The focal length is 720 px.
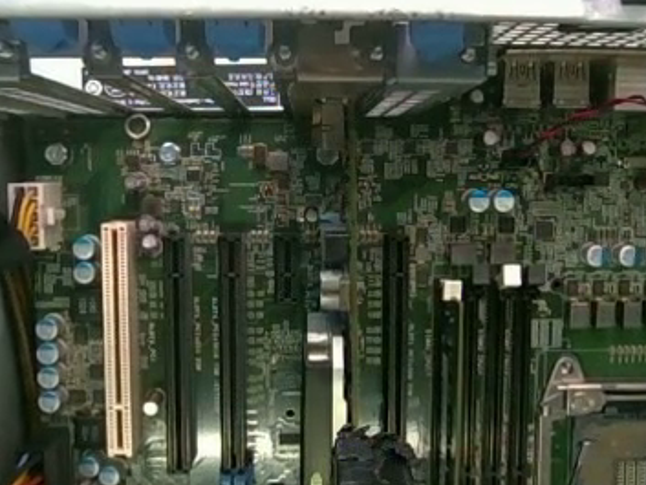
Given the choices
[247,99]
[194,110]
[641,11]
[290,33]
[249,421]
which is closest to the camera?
[641,11]

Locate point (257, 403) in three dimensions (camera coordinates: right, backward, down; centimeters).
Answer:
(-2.5, -27.8, 6.2)

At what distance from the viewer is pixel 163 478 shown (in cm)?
27.9

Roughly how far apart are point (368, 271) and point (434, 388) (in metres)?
0.052

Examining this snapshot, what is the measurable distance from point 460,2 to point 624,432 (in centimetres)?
22.0

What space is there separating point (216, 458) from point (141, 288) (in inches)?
2.83

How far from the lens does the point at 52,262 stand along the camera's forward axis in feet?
0.888

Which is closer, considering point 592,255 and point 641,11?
point 641,11

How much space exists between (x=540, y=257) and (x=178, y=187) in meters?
0.140

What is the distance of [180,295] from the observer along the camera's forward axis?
0.269 meters

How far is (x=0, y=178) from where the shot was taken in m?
0.259

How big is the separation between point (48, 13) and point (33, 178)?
0.161 meters

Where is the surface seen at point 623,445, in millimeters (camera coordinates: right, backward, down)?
(118, -281, 80)

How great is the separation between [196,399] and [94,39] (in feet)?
0.520

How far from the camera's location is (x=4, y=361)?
264 millimetres

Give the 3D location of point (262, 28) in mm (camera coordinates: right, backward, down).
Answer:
(-12, -149, -44)

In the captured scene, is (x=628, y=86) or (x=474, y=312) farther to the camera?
(x=474, y=312)

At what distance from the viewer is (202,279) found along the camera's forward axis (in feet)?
0.896

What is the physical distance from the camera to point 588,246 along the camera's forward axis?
272 mm

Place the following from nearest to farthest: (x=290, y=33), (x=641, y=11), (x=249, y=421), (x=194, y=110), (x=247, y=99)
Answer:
(x=641, y=11)
(x=290, y=33)
(x=247, y=99)
(x=194, y=110)
(x=249, y=421)

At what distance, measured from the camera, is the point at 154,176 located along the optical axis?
269 mm

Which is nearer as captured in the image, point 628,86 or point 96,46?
point 96,46

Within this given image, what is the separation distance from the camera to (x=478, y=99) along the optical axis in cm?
26.2
